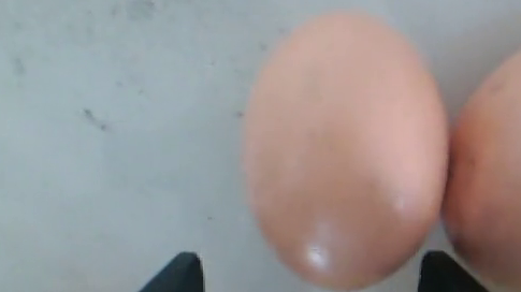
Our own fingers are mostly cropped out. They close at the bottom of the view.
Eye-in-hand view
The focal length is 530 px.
Question: how far is the brown egg near (346, 131) off the gripper centerline, left or right? Answer in a sentence.
Answer: Taken left-right from the claw, the brown egg near (346, 131) is located 6 mm to the right.

Question: What vertical jog, in the gripper's own frame, puts the fingertips in line with the brown egg near (346, 131)? Answer in a sentence.
Answer: The vertical component of the brown egg near (346, 131)'s offset from the gripper axis, in the wrist image, is 42 mm up.

